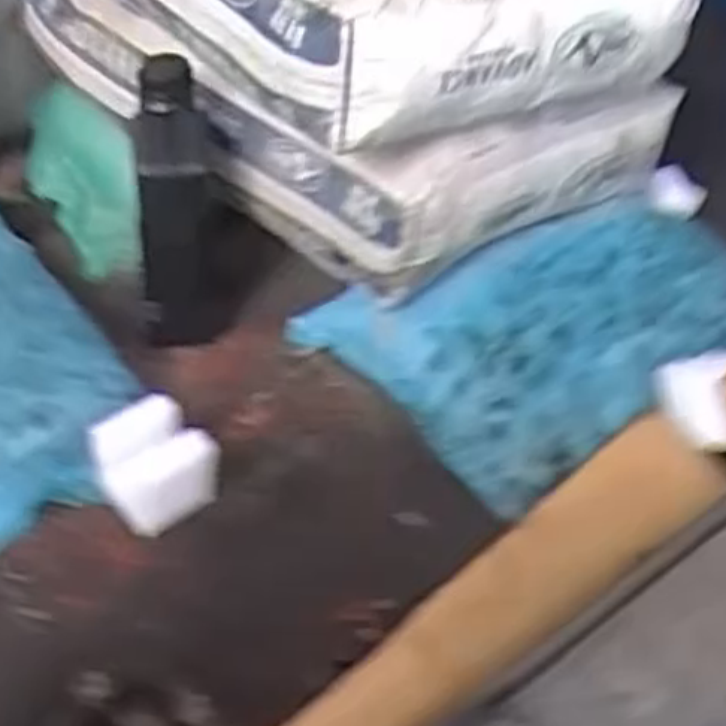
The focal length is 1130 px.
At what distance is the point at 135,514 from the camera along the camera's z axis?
81.9 cm

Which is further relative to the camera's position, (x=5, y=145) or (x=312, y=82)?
(x=5, y=145)

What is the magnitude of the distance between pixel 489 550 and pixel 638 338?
250 mm

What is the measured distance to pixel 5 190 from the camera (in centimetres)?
110.5

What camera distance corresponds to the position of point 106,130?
107.9 cm

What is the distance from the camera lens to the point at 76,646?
74.6 cm

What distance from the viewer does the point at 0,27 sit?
3.543ft

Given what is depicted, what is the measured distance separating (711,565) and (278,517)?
1.010ft

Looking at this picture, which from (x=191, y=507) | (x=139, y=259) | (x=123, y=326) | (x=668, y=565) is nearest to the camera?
(x=668, y=565)

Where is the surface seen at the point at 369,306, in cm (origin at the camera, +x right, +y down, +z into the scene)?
(0.5, -4.6, 92.5)

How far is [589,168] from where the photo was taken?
979mm

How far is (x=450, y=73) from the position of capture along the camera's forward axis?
79.3cm

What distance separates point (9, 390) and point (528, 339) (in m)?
0.404

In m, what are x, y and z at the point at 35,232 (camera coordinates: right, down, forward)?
(-0.316, -0.126, 1.069)

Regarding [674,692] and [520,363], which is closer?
[674,692]

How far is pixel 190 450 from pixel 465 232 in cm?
27.2

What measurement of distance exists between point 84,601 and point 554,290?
1.478ft

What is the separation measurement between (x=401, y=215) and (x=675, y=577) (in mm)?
325

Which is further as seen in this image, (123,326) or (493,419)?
(123,326)

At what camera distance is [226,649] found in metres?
0.750

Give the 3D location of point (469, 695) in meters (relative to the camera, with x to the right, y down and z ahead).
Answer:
(0.063, 0.196, 0.677)

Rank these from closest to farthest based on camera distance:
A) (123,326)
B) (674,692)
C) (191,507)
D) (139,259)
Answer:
1. (674,692)
2. (191,507)
3. (123,326)
4. (139,259)

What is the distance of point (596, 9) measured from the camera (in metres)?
0.828
